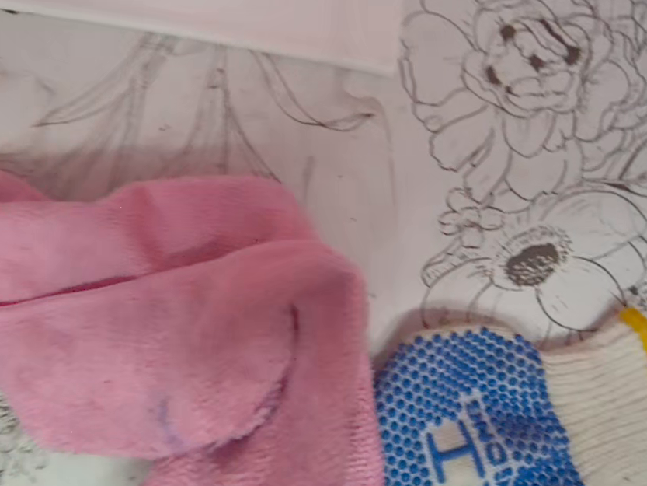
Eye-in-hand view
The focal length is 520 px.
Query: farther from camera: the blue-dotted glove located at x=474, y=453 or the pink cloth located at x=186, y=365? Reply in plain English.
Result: Checking the blue-dotted glove located at x=474, y=453 against the pink cloth located at x=186, y=365, the farther from the camera turns out to be the blue-dotted glove.
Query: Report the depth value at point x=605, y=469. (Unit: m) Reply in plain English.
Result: The z-distance from the camera to point x=605, y=469 is 0.216 m.
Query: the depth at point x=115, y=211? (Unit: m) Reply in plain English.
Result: The distance from the camera to point x=115, y=211 is 0.177 m.
